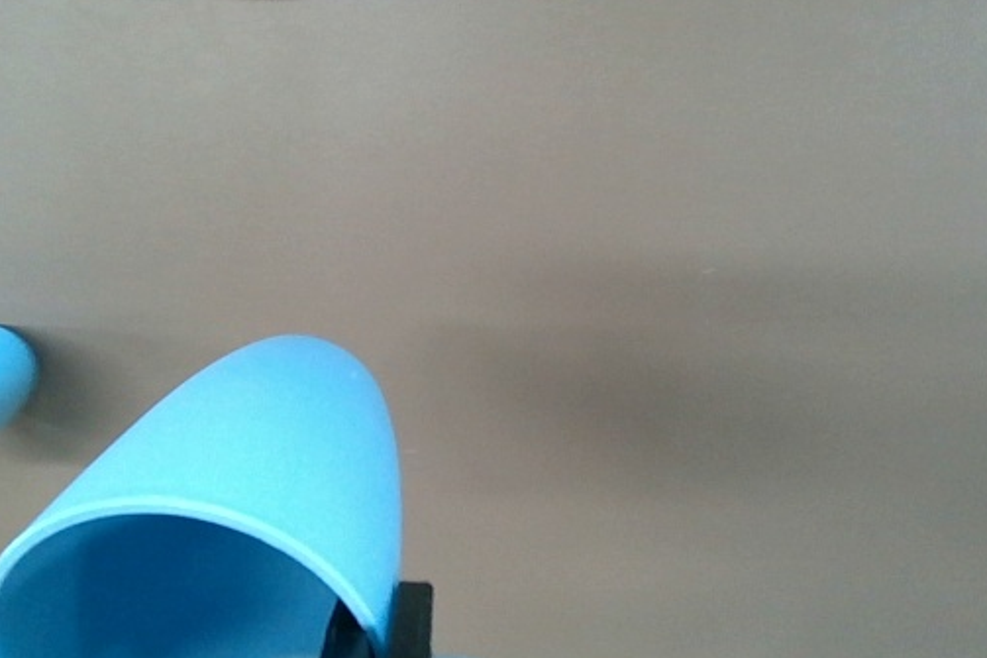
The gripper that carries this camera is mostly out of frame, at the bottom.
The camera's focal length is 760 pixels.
Question: I need the distance from the fingertips to the light-blue cup at <197, 556>. Roughly is fine. Tell me briefly.
Answer: 6 cm from the fingertips.

